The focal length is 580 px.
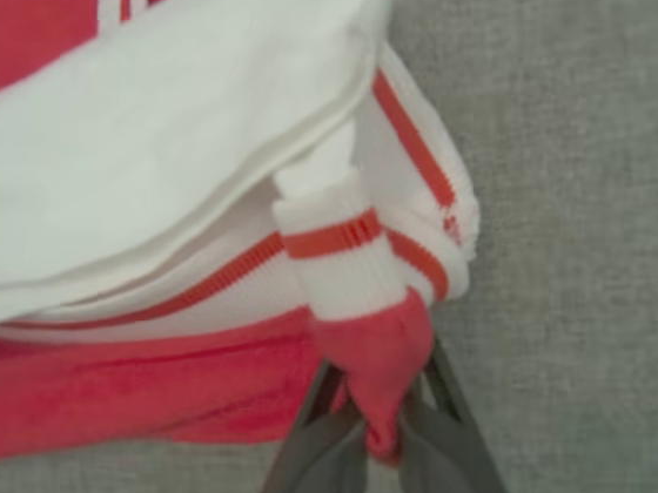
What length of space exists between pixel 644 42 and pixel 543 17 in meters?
0.020

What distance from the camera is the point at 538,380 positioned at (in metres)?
0.107

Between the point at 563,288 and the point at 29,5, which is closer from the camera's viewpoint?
the point at 563,288

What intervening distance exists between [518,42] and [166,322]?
0.090 m

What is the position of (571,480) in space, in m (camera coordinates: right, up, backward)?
(0.045, -0.044, -0.103)

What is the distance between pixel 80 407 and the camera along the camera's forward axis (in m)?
0.122

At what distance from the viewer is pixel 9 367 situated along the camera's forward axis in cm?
12.8

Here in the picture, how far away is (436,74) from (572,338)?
0.060m

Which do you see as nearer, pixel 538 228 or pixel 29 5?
pixel 538 228

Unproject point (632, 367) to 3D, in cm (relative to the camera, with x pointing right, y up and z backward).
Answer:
(5.6, -2.3, -10.3)

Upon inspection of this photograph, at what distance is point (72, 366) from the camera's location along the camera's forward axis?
0.125m

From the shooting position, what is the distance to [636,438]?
0.101 metres

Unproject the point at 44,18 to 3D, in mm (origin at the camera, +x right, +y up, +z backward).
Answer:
(-66, 53, -140)

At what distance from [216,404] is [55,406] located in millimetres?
37

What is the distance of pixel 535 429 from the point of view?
0.347 feet

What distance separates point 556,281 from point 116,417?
93 millimetres

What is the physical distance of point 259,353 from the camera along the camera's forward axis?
11.5 cm

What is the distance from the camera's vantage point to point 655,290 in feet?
0.342

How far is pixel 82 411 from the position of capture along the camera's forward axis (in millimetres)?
122

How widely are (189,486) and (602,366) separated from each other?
0.286ft
